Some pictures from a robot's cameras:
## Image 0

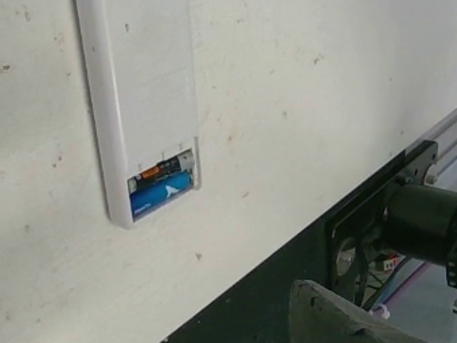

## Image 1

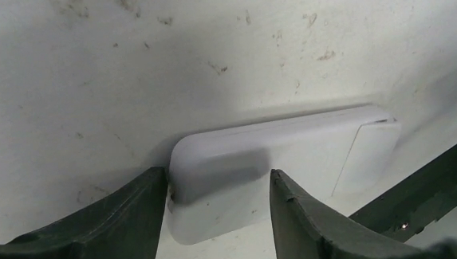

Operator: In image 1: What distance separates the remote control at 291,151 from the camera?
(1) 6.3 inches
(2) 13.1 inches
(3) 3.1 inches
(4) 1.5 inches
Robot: (1) 6.3 inches
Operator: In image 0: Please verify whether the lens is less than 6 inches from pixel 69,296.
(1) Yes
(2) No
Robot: (2) No
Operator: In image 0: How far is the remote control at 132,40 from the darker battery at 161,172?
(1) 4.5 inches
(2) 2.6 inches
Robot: (2) 2.6 inches
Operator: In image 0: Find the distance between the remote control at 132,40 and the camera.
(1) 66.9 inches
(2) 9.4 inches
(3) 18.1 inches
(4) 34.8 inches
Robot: (2) 9.4 inches
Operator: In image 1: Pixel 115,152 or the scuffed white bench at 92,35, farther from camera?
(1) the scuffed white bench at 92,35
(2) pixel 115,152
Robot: (2) pixel 115,152
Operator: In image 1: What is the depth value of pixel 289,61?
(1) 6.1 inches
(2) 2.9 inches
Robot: (1) 6.1 inches
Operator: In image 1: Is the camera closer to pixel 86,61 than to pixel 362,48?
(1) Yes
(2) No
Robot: (1) Yes
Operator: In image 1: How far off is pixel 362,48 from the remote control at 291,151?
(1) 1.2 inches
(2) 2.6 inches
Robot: (2) 2.6 inches
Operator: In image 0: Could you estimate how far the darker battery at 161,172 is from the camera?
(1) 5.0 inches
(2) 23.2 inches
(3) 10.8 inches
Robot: (3) 10.8 inches
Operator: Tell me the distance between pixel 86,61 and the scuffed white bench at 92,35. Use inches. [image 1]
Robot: 0.3 inches
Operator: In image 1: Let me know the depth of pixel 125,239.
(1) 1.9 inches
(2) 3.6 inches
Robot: (2) 3.6 inches
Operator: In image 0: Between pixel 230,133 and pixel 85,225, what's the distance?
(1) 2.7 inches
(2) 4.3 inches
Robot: (2) 4.3 inches
